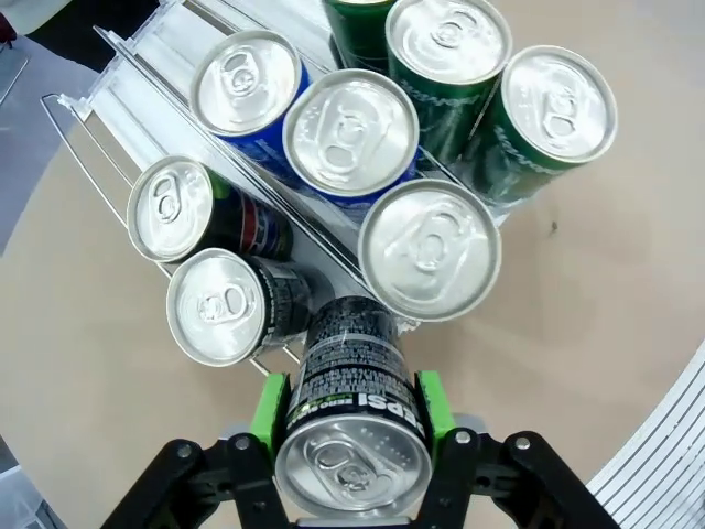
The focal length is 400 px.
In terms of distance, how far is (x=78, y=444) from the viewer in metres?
0.324

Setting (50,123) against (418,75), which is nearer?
(418,75)

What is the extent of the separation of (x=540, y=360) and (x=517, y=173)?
0.166 m

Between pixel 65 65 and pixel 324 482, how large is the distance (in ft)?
6.850

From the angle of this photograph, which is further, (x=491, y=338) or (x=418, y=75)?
(x=491, y=338)

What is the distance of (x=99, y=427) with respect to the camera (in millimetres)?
319

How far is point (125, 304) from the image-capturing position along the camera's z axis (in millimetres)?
313

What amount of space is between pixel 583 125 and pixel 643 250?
195mm

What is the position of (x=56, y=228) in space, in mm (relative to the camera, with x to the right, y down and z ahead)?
(-305, -39, 325)

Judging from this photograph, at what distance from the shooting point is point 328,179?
146 mm

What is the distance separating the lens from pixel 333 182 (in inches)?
5.72

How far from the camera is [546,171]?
0.152 metres

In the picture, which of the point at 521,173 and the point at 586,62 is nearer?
the point at 586,62

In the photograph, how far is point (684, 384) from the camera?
25.3 cm

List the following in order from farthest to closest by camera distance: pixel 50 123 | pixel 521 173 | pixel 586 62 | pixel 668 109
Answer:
1. pixel 50 123
2. pixel 668 109
3. pixel 521 173
4. pixel 586 62

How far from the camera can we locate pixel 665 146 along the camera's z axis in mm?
256

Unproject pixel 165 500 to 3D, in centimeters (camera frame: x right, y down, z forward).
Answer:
(-4.7, 5.9, 8.0)

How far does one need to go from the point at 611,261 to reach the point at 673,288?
0.072 meters

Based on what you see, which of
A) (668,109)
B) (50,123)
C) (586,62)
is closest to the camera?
(586,62)

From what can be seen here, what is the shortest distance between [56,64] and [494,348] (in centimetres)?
214.7

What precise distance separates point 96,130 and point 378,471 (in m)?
0.387

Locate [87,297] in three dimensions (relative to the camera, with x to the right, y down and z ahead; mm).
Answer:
(-254, 29, 319)

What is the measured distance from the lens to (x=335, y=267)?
0.285m
